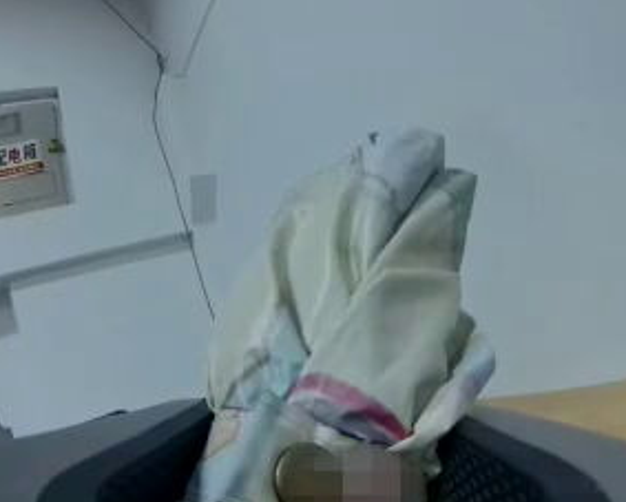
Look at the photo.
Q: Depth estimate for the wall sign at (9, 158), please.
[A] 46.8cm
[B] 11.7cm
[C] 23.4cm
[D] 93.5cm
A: [D]
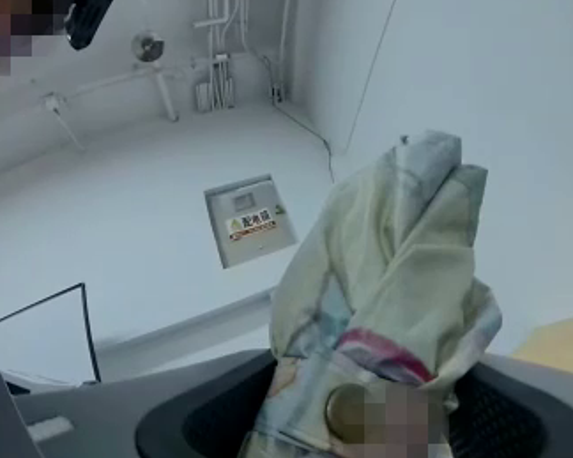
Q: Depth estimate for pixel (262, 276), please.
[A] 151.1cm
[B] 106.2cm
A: [A]
